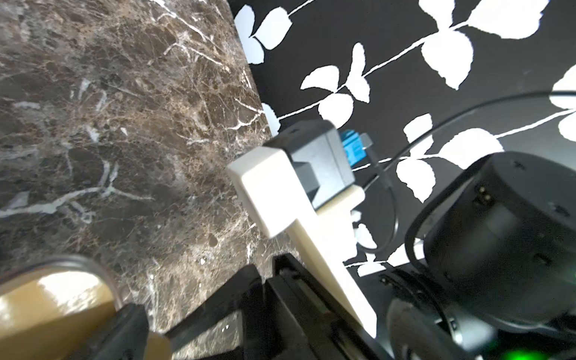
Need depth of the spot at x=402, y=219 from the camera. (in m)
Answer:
About 0.611 metres
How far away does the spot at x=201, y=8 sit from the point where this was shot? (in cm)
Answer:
About 43.7 centimetres
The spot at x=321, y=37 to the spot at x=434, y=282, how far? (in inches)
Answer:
About 21.9 inches
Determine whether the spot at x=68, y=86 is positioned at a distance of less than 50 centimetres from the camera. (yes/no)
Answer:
Yes
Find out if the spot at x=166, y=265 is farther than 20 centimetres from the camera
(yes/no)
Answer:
Yes
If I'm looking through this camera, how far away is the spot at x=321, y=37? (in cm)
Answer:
About 57.6 centimetres
